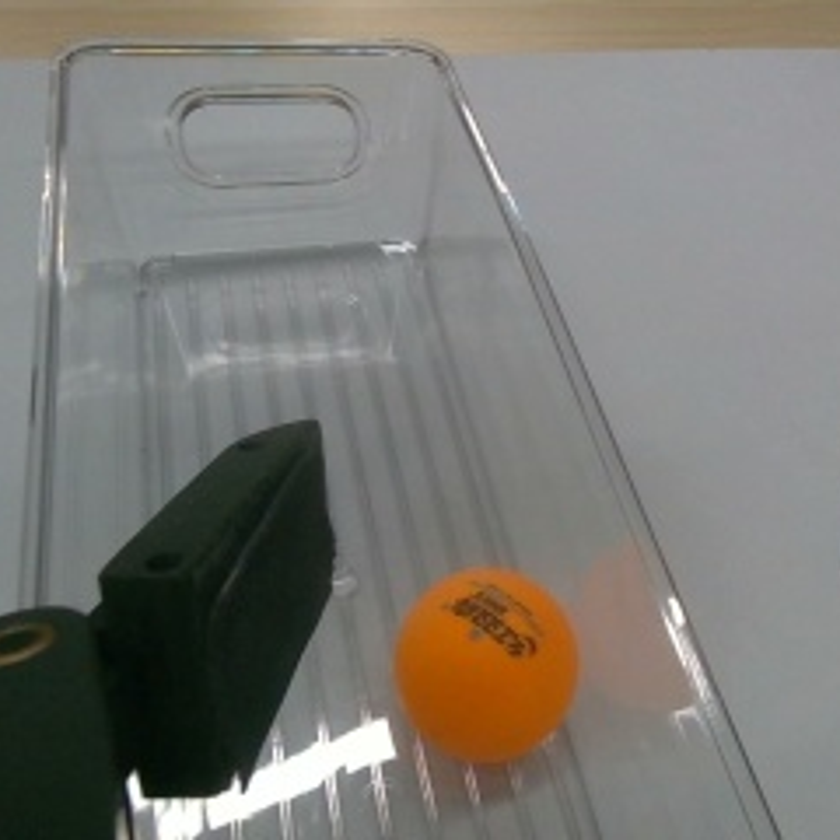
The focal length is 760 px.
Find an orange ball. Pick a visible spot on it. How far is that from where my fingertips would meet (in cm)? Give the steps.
Where the fingertips would meet: at (580, 470), depth ≈ 11.4 cm
Orange ball: at (484, 645), depth ≈ 15.1 cm
Ahead = object depth - fingertip depth = 15.1 - 11.4 = 3.7 cm
Right of the fingertips ≈ -1.6 cm
Down from the fingertips ≈ 3.7 cm
Total distance = √(ahead² + right² + down²) = √(3.7² + (-1.6)² + 3.7²) = 5.5 cm
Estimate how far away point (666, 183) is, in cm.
31.7
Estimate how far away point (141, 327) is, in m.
0.23
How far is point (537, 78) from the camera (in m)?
0.34
